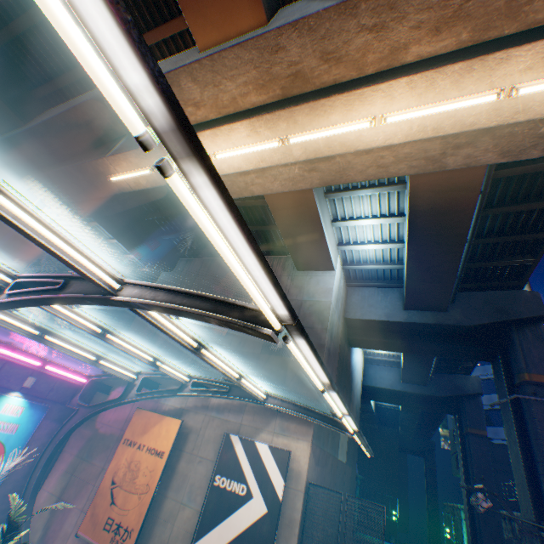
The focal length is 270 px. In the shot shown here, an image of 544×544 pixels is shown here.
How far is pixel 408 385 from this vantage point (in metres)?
25.2

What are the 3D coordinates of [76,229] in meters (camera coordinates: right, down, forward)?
(-13.15, -2.82, 18.25)

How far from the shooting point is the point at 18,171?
41.8 ft

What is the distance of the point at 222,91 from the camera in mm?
7574

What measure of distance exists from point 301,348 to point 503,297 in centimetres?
1565

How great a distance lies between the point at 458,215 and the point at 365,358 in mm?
20740

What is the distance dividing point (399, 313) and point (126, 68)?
16.7 metres

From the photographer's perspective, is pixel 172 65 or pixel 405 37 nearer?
pixel 405 37

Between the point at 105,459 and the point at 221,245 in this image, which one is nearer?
the point at 221,245

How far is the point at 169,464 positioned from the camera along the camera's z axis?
1121cm

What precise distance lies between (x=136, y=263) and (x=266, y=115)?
19214 millimetres

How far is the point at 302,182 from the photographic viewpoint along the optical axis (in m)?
9.35

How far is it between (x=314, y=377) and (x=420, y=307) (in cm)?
1302

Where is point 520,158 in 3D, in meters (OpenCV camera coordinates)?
(6.48, -2.96, 7.09)

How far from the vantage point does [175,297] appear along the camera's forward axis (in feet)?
13.5

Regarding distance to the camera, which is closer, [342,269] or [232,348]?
[232,348]

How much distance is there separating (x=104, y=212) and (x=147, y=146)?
14684 mm

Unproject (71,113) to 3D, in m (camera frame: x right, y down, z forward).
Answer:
(-7.43, -5.88, 10.09)

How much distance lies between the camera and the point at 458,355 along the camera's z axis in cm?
1546

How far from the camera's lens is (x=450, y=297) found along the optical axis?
14609mm

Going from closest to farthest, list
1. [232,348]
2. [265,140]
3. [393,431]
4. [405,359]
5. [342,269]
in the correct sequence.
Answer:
1. [265,140]
2. [232,348]
3. [342,269]
4. [405,359]
5. [393,431]

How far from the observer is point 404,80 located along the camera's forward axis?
19.2ft

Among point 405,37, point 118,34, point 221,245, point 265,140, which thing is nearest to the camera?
point 118,34
